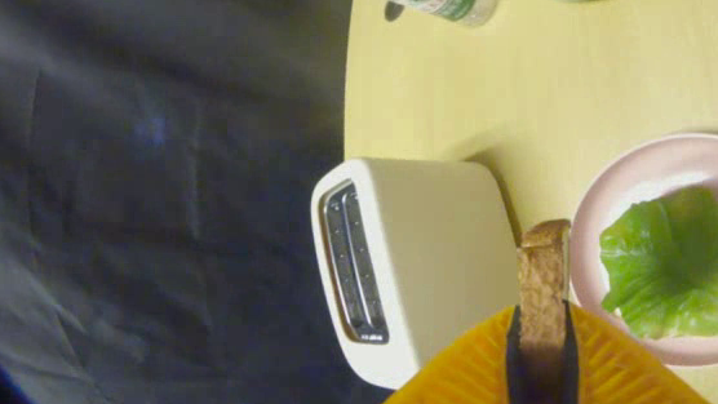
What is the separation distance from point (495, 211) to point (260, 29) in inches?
28.70

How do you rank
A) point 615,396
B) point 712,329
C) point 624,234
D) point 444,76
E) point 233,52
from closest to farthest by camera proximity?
point 615,396
point 712,329
point 624,234
point 444,76
point 233,52

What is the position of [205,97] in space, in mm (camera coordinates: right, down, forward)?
(-340, -222, 833)

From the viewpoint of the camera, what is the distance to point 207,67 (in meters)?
0.824

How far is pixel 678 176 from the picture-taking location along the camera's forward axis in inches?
9.83

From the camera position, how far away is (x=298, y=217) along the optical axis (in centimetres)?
93.6

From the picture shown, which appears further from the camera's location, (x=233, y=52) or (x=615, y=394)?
(x=233, y=52)

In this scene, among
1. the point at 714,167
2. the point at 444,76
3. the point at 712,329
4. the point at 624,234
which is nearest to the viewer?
the point at 712,329

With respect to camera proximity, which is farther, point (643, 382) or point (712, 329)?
point (712, 329)

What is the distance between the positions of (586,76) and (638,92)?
58 millimetres

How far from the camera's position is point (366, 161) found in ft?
1.103

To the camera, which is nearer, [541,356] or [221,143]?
[541,356]

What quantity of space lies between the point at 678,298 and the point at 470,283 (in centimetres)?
16.7

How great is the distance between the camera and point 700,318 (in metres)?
0.206

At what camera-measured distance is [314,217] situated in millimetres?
419

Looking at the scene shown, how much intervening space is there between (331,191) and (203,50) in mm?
628

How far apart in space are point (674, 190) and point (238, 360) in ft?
3.049

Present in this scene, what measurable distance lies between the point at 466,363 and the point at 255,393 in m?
0.963

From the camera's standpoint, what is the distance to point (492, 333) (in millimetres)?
126

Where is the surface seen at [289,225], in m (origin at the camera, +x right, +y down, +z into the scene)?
(-0.155, 0.059, 0.930)

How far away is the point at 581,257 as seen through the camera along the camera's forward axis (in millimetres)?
311

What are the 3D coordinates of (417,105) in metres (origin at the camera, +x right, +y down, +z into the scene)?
(0.075, -0.148, 0.554)

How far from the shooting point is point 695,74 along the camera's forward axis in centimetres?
23.9
